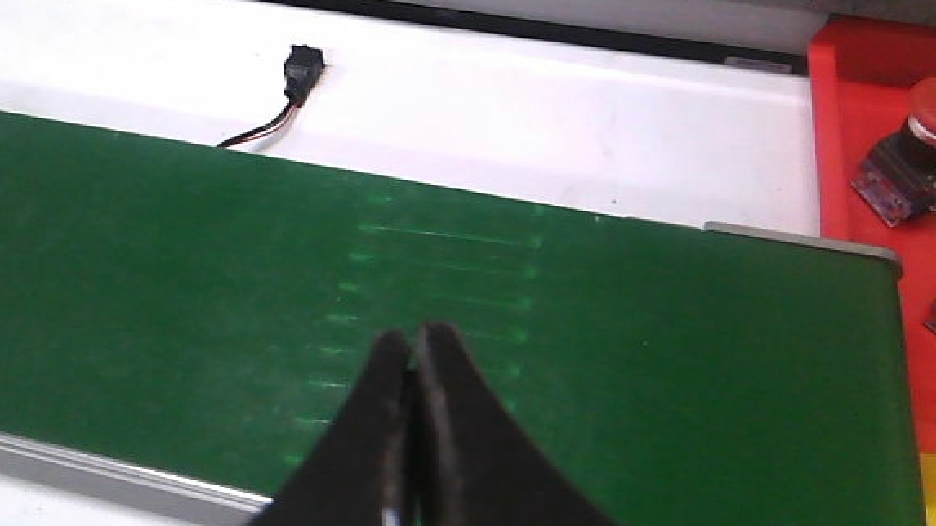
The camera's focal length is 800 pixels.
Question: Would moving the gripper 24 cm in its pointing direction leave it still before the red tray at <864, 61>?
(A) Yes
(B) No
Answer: (A)

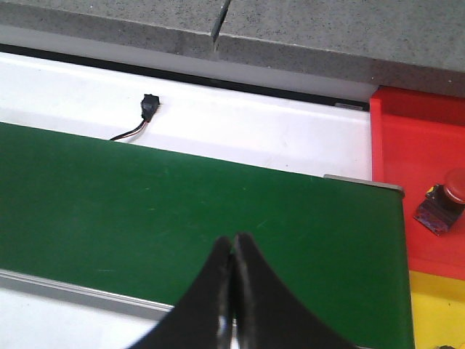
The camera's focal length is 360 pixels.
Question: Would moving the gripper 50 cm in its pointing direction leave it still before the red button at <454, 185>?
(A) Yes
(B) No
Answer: (B)

